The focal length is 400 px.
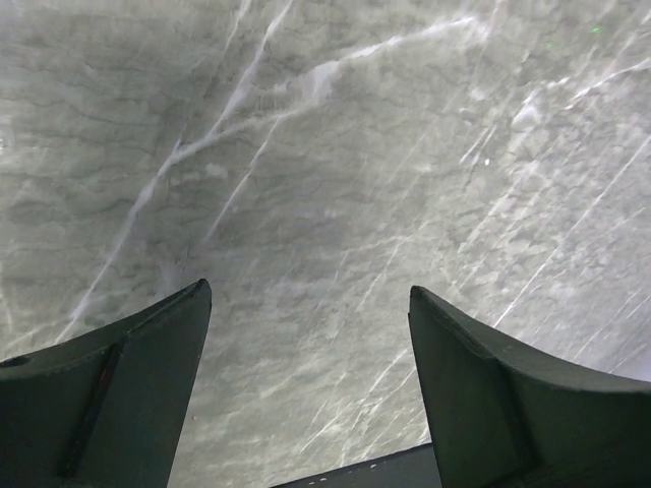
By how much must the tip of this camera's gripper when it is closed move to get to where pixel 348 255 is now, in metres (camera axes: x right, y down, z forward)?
(0.019, -0.013, 0.062)

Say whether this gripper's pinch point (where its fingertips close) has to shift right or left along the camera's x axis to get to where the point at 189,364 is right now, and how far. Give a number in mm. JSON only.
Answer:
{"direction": "left", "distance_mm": 38}

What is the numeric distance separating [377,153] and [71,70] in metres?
0.125

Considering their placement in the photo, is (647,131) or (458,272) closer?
(458,272)

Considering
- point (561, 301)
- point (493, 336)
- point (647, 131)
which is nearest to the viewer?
point (493, 336)

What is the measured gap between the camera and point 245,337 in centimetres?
20.3

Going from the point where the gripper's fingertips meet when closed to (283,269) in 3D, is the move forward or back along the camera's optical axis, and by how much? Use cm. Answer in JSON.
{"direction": "forward", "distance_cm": 4.6}

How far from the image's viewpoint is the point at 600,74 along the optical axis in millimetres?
246

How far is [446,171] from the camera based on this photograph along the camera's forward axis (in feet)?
0.717

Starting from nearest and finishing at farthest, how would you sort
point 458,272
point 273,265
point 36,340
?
point 36,340, point 273,265, point 458,272

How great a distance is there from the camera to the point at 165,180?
0.148 m

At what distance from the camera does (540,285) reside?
0.336m

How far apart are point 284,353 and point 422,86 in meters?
0.155

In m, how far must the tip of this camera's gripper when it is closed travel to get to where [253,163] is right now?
0.058

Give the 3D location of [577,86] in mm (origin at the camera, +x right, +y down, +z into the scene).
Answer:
(154, -97, 240)

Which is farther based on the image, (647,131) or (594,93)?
(647,131)

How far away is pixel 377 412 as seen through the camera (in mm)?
303

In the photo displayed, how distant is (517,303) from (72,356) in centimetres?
33.0

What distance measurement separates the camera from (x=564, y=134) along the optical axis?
10.07 inches

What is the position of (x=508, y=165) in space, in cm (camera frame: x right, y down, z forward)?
(11.2, -5.0, 24.2)

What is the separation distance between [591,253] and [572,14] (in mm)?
227

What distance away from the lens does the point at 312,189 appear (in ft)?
0.597

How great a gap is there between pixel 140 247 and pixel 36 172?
43 mm

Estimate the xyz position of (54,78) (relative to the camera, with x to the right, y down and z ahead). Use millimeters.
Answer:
(-81, -51, 119)

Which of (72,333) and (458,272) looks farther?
(458,272)

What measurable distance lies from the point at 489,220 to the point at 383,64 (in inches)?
5.32

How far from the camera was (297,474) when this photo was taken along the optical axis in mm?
289
